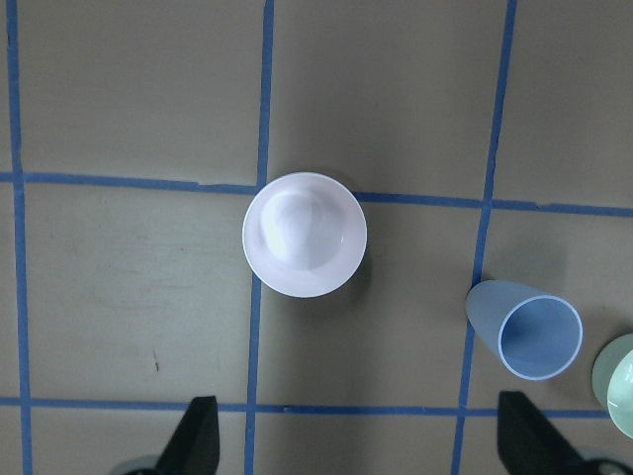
Query: Where along the depth axis is the spot at pixel <528, 332>, counting from the camera?
Result: 466 mm.
Query: Is the spot at pixel <236, 110> less than 280 mm away from where the picture was taken?
Result: No.
Query: What's the depth to the spot at pixel <121, 75>?
Result: 449 mm.
Query: how far the spot at pixel <236, 110> from the spot at pixel <121, 75>
Result: 116 mm.
